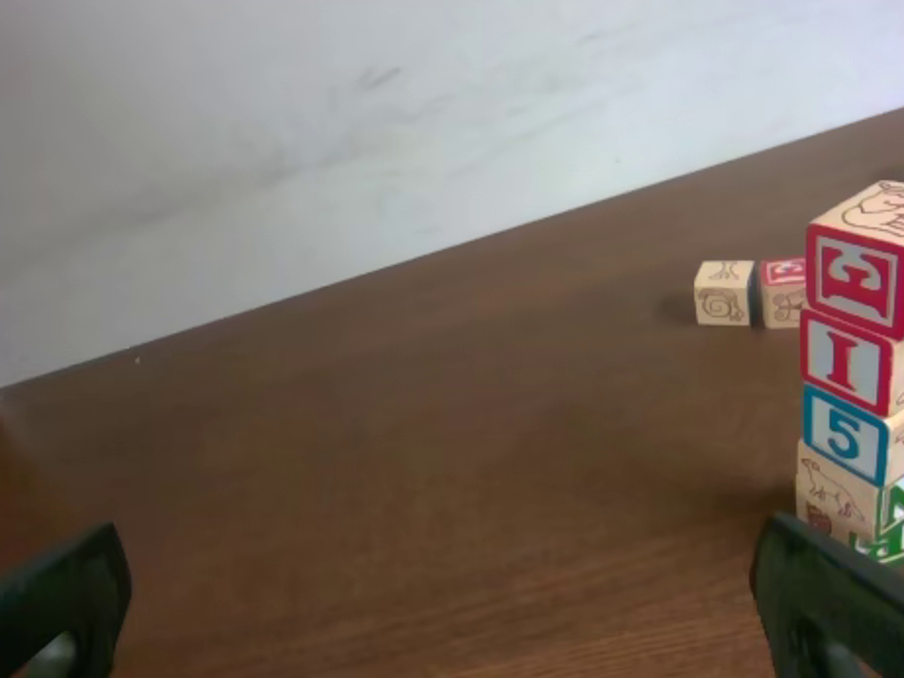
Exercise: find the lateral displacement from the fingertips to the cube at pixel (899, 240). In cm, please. Roughly 11.5 cm right.
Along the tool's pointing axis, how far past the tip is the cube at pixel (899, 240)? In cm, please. 8.2 cm ahead.
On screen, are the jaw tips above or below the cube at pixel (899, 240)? In the 2D image, the jaw tips are below the cube at pixel (899, 240).
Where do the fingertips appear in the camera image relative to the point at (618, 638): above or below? In the camera image, the fingertips are above the point at (618, 638).
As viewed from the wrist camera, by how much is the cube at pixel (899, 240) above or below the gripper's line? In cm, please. The cube at pixel (899, 240) is 2.2 cm up.
